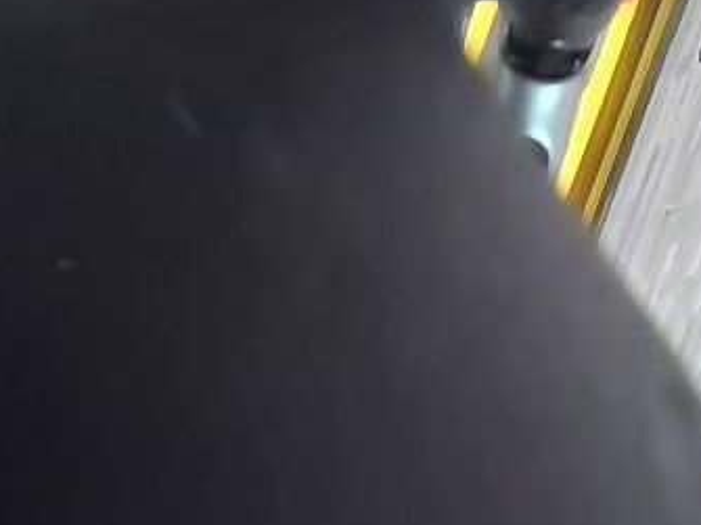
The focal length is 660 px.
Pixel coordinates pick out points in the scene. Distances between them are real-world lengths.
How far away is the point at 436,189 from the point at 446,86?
0.055 feet

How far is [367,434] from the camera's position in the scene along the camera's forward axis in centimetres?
7.0

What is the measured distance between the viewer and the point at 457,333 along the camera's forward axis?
8.6 centimetres

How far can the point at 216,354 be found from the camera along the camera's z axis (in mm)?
66

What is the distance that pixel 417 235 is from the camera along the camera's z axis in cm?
9.4

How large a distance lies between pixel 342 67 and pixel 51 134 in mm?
41

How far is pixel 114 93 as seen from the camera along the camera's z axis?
0.253 feet

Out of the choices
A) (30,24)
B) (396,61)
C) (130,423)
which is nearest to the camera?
(130,423)

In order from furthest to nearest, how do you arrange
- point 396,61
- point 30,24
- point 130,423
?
1. point 396,61
2. point 30,24
3. point 130,423

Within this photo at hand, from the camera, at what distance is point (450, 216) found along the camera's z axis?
0.10 meters

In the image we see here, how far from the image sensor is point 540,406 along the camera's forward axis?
0.293ft

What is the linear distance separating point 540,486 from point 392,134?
0.05 m

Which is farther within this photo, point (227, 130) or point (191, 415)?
point (227, 130)

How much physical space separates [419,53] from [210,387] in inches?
2.46

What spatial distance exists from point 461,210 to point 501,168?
0.62 inches

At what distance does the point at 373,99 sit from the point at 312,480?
0.05 metres

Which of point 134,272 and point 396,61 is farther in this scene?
point 396,61

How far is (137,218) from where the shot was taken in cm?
6.9

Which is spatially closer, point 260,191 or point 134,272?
point 134,272

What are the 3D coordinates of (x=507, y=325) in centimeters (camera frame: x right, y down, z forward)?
(2.3, 0.9, 9.4)

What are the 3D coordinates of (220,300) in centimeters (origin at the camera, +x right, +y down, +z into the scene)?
(-1.4, 0.4, 7.3)

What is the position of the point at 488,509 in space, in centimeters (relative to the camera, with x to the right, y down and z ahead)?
(1.6, 2.9, 7.4)

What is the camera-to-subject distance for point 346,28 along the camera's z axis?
0.10 meters
